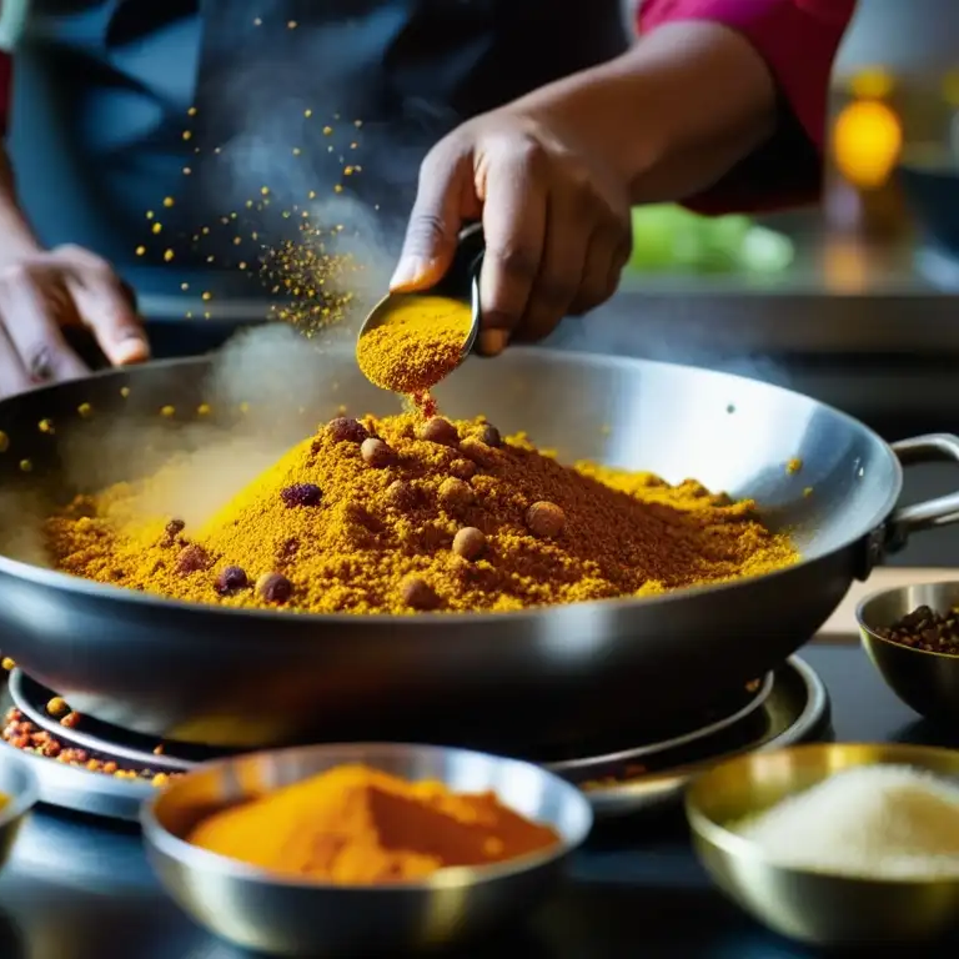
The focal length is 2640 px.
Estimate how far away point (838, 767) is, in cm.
92.2
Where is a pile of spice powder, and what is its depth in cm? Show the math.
Location: (420, 527)
Endpoints: (46, 532), (783, 537)
Size in pixels = √((783 - 46)² + (537 - 532)²) = 737 px
Physical size ≈ 29.3 cm
Depth = focal length × physical size / size in pixels = 2640 × 29.3 / 737 = 105.0 cm
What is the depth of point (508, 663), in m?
0.90
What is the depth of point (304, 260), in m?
1.25
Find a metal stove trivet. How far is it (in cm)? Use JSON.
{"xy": [596, 769], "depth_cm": 96.0}
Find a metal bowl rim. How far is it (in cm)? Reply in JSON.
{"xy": [342, 618], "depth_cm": 88.5}
